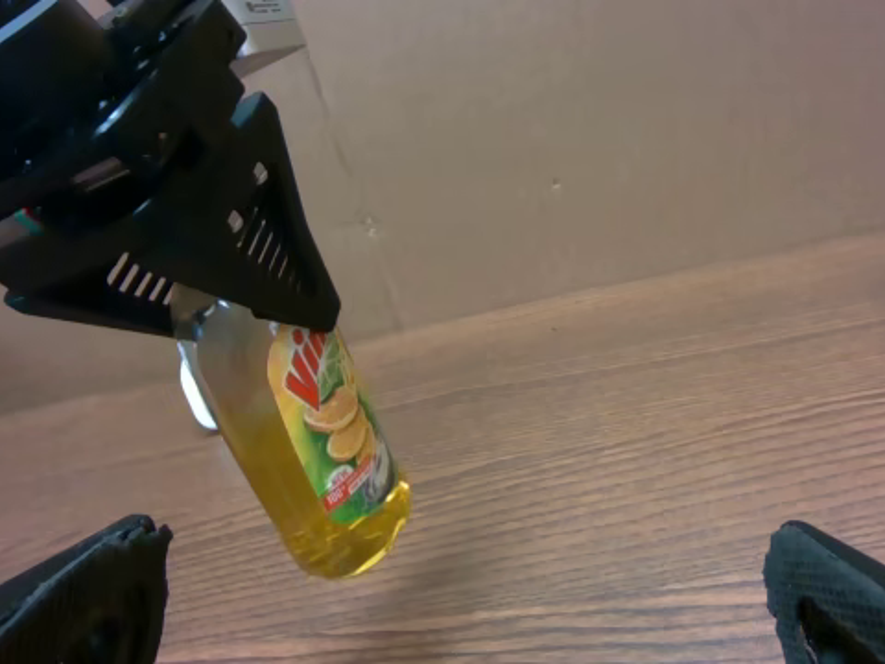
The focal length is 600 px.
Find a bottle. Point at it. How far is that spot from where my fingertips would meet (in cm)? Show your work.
Where the fingertips would meet: at (480, 549), depth ~ 9.5 cm
Bottle: at (279, 386), depth ~ 20.3 cm
Ahead = object depth - fingertip depth = 20.3 - 9.5 = 10.8 cm
Right of the fingertips ~ -6.9 cm
Down from the fingertips ~ -1.6 cm
Straight-line distance = sqrt(ahead**2 + right**2 + down**2) = sqrt(10.8**2 + (-6.9)**2 + (-1.6)**2) = 12.9 cm
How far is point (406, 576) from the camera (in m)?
0.339
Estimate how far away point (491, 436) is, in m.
0.439
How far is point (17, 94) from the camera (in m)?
0.133
